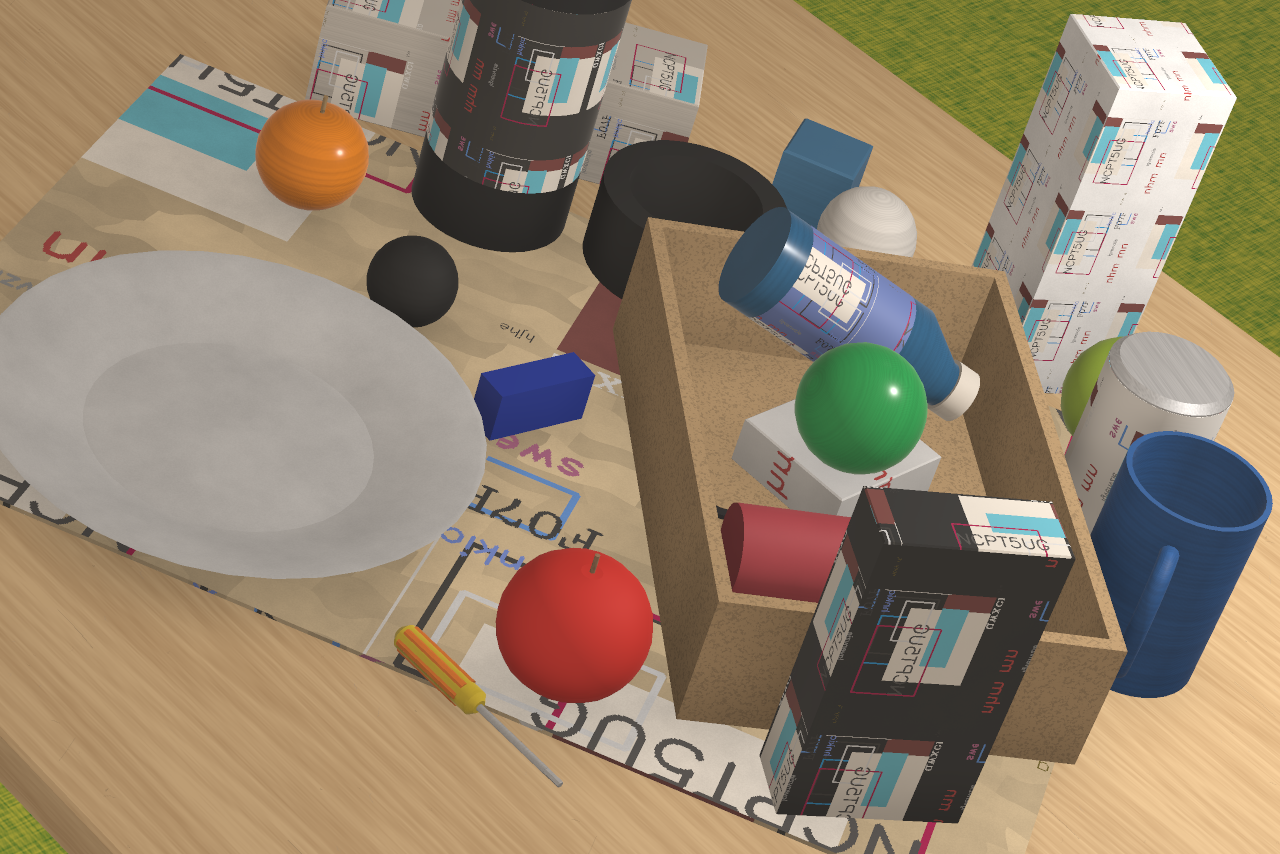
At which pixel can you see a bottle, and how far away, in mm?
[838,305], 1658 mm

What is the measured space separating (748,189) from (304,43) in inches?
11.28

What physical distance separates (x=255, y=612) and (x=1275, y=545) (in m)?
0.578

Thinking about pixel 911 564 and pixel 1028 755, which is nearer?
pixel 911 564

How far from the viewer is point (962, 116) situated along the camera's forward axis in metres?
3.536

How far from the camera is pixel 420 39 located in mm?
1820

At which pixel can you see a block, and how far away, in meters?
(819,169), 1.863 meters

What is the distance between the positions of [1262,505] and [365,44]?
22.48 inches

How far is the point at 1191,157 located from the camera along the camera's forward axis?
5.664 feet

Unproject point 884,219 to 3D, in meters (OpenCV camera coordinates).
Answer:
(0.136, -0.115, 1.817)

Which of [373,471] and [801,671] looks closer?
[801,671]

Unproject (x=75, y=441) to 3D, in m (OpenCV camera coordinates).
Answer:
(-0.270, 0.007, 1.560)

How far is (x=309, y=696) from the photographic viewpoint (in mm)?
1477

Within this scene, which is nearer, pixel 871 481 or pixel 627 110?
pixel 871 481

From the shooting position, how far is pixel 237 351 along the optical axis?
1650 mm

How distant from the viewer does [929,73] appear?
3.591m

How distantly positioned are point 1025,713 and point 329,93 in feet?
1.865

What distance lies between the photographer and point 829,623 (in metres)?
1.446

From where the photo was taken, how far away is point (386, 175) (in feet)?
5.954
